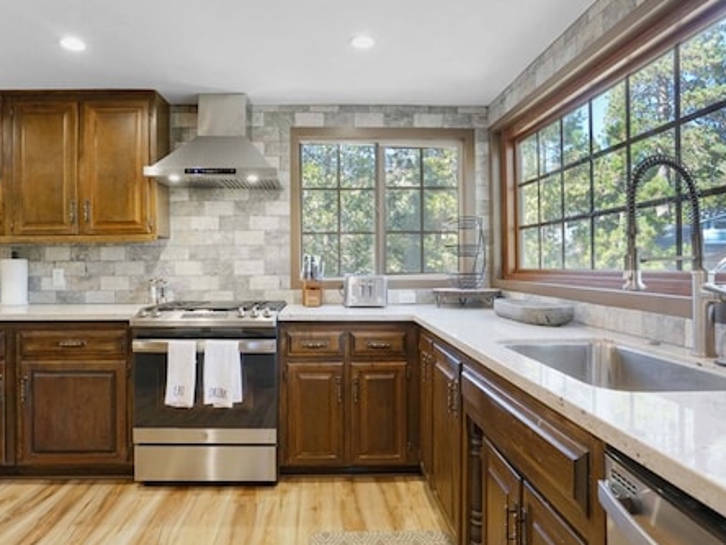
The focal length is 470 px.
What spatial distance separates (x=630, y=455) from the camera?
32.2 inches

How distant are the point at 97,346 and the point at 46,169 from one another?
1.20 metres

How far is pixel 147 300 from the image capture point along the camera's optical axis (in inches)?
125

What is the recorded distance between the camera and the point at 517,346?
173cm

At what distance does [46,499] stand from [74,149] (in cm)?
201

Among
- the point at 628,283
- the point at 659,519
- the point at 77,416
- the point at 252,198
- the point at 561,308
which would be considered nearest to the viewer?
the point at 659,519

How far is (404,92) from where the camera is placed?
3.04m

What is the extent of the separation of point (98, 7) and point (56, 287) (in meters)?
1.98

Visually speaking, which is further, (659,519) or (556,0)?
(556,0)

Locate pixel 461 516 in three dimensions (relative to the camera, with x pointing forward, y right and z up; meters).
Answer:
(1.86, 0.38, -0.93)

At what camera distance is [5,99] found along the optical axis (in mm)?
2841

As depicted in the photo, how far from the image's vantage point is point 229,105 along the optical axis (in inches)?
118

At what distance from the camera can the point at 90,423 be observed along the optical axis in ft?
8.54

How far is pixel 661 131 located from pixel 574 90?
2.18ft

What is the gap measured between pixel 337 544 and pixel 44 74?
116 inches

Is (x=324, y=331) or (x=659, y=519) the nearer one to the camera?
(x=659, y=519)

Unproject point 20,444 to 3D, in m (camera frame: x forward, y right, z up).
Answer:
(2.59, -1.93, -0.97)

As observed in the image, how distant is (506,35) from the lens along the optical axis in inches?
91.2

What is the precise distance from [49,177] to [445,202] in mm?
2624

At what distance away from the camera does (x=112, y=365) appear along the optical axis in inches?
103

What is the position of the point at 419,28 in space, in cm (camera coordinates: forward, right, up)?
(222, 26, 116)

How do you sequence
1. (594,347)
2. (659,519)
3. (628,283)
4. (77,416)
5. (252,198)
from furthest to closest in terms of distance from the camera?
(252,198) → (77,416) → (594,347) → (628,283) → (659,519)

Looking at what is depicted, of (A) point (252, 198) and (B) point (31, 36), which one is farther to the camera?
(A) point (252, 198)
